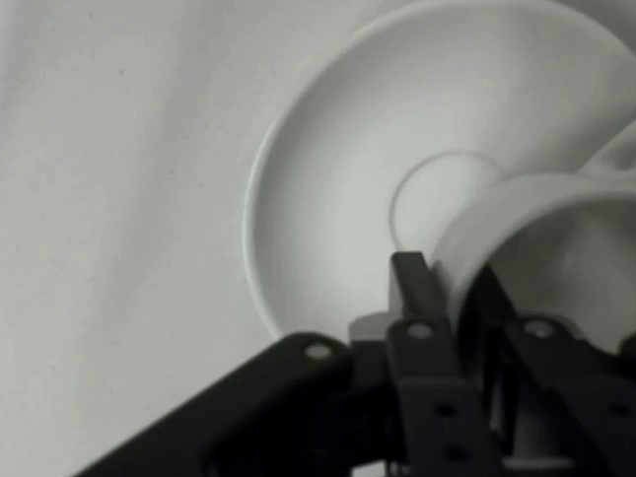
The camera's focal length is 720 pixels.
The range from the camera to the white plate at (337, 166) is 7.7 inches.
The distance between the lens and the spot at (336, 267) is 8.1 inches.
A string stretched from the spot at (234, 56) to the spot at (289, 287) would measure 2.5 inches.
